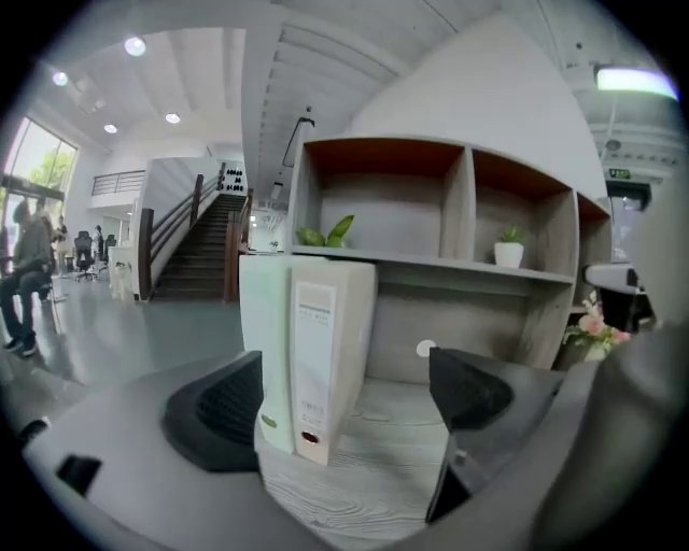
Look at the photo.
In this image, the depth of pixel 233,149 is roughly 326.6 centimeters.
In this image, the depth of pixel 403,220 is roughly 36.4 centimeters.
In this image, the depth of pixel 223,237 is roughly 286.2 centimeters.
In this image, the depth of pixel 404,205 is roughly 35.9 centimeters.
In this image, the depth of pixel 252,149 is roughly 205.0 centimeters.
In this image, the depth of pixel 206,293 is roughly 199.9 centimeters.
